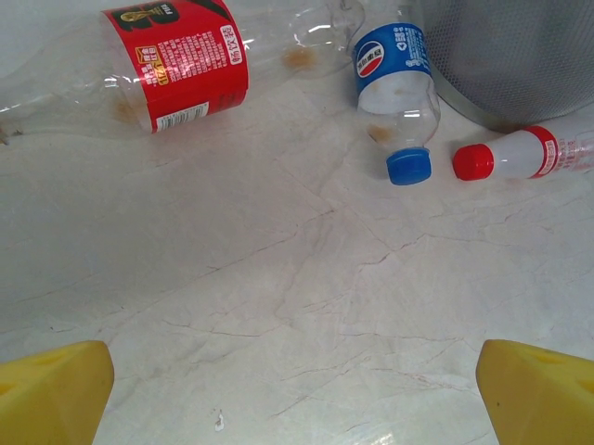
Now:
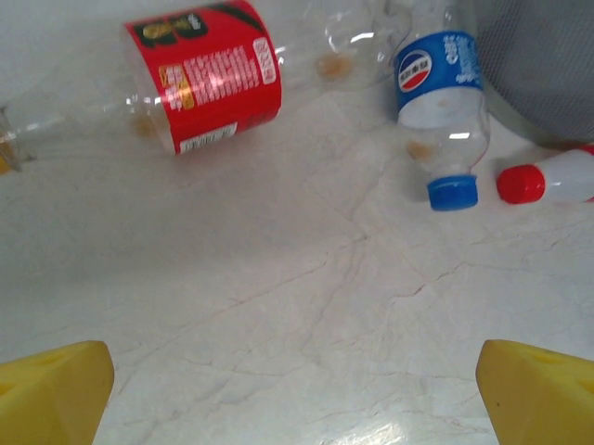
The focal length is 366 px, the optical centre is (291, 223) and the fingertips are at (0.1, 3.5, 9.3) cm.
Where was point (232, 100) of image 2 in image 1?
[203, 78]
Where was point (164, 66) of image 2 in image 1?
[140, 46]
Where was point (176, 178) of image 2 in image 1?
[154, 156]
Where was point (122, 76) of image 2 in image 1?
[102, 56]
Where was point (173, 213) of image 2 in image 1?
[151, 188]
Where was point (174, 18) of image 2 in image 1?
[148, 6]
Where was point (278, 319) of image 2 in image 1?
[253, 285]
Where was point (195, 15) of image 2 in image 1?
[167, 4]
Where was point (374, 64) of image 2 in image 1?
[333, 52]
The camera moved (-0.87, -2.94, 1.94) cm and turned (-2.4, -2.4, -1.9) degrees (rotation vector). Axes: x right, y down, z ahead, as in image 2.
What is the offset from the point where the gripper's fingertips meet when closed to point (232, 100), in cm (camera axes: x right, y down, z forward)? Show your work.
In image 1: (203, 78)
Lens distortion: small
Corrected for the turn = (203, 78) rotated by (2.4, 2.4, 1.9) degrees = (223, 59)
Parallax in y = 59 - 100 = -41 px
Pixels from centre = 59 - 223 = -164 px
Depth = (focal length * move down - pixels from centre * move ahead) / parallax = (366 * (-2.94) - (-164) * 1.94) / (-41) = (-1076.04 - (-318.16)) / (-41) = -757.88 / (-41) = 18.5 cm
Right of the camera = (x - centre x) * depth / focal length = (232 - 291) * 18.5 / 366 = -3.0 cm
Down from the camera = (y - centre y) * depth / focal length = (100 - 223) * 18.5 / 366 = -6.2 cm
From the fingertips = (right, down, depth) - fingertips = (-3.0, -6.2, 18.5) - (0.1, 3.5, 9.3) = (-3.1, -9.7, 9.2) cm
Is that point where the fingertips would close? no
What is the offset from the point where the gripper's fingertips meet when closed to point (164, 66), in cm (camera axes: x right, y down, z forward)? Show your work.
In image 1: (140, 46)
Lens distortion: small
Corrected for the turn = (140, 46) rotated by (2.4, 2.4, 1.9) degrees = (161, 25)
Parallax in y = 25 - 66 = -41 px
Pixels from centre = 25 - 223 = -198 px
Depth = (focal length * move down - pixels from centre * move ahead) / parallax = (366 * (-2.94) - (-198) * 1.94) / (-41) = (-1076.04 - (-384.12)) / (-41) = -691.92 / (-41) = 16.9 cm
Right of the camera = (x - centre x) * depth / focal length = (164 - 291) * 16.9 / 366 = -5.9 cm
Down from the camera = (y - centre y) * depth / focal length = (66 - 223) * 16.9 / 366 = -7.2 cm
From the fingertips = (right, down, depth) - fingertips = (-5.9, -7.2, 16.9) - (0.1, 3.5, 9.3) = (-6.0, -10.7, 7.6) cm
Is that point where the fingertips would close? no
